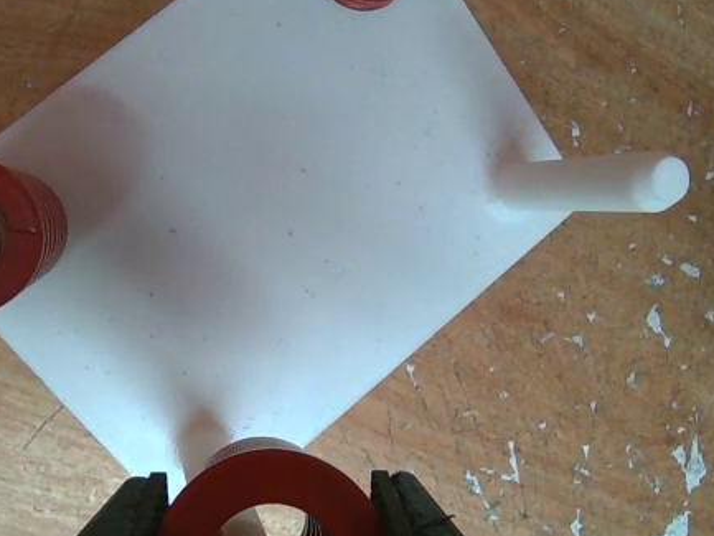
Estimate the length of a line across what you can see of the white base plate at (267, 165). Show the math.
Physical size ≈ 16.1 cm
Edge pixels: (39, 376), (484, 34)
Size in pixels = √((484 - 39)² + (376 - 34)²) = 561 px
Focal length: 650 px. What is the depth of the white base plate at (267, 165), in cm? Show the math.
Distance = focal length · physical size / size in pixels = 650 · 16.1 / 561 = 18.7 cm
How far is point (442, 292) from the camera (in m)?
0.196
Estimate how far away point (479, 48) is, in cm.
18.8
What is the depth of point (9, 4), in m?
0.173
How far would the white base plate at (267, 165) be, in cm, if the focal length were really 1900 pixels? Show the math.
Distance = focal length · physical size / size in pixels = 1900 · 16.1 / 561 = 54.5 cm
